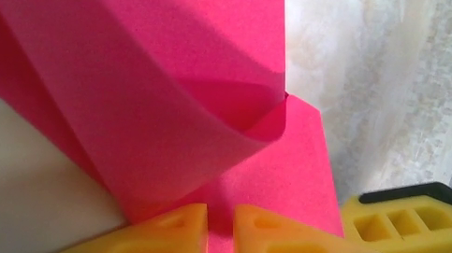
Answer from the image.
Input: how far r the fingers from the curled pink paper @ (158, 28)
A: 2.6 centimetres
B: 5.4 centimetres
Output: B
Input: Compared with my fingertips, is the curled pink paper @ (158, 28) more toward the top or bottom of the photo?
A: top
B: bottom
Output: A
